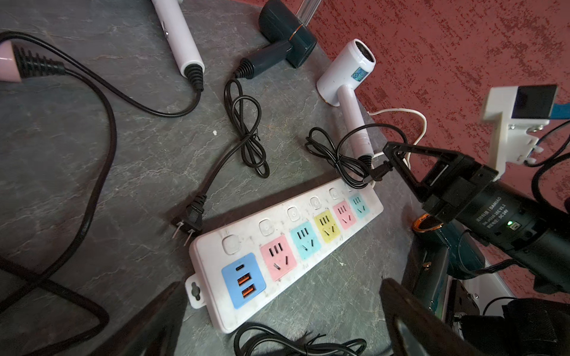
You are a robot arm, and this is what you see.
Question: Which one is the hand closer to, the black plug at (187, 223) or the long white pastel-socket power strip at (250, 258)?
Answer: The long white pastel-socket power strip

